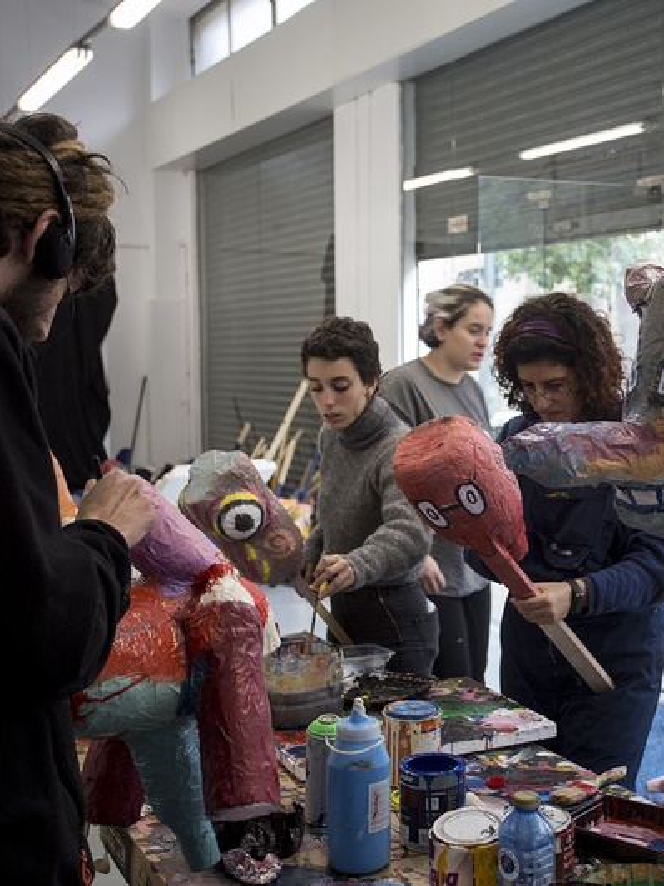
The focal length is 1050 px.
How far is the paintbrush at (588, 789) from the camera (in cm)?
164.4
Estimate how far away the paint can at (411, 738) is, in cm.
178.9
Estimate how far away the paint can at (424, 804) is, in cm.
153.0
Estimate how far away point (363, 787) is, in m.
1.466
